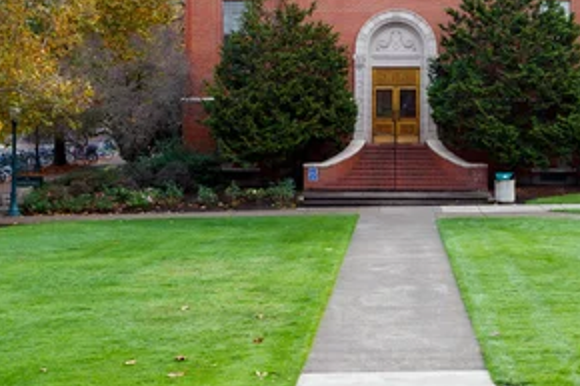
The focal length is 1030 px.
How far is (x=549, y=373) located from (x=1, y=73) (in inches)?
795

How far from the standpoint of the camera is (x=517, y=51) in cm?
2904

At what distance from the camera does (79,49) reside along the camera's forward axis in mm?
35179

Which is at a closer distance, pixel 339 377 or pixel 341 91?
pixel 339 377

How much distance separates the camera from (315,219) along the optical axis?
979 inches

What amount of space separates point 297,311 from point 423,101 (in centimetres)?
2147

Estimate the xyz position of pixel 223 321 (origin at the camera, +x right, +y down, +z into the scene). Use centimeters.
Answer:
(-77, 148, 1230)

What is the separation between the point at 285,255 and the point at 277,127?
1184 centimetres

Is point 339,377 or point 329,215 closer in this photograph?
point 339,377

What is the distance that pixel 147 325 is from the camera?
12.2 meters

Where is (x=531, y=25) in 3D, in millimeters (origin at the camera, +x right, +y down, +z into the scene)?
(6982, -4864, 29115)

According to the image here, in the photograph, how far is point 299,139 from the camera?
29.6 metres

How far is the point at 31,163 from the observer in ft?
161

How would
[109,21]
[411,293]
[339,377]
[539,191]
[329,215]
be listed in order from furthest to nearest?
1. [109,21]
2. [539,191]
3. [329,215]
4. [411,293]
5. [339,377]

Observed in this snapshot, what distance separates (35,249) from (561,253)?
9894mm

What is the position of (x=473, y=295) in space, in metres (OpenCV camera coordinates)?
(2.39, 1.34, 13.43)

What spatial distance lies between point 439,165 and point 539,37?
16.7 feet

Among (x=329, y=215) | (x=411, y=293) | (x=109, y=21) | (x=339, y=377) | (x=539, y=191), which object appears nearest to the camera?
(x=339, y=377)

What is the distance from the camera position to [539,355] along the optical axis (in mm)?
9907

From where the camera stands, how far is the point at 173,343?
1116 cm

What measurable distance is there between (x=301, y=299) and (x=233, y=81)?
57.6 feet

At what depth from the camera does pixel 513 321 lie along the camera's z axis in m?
11.6

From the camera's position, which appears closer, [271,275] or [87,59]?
[271,275]
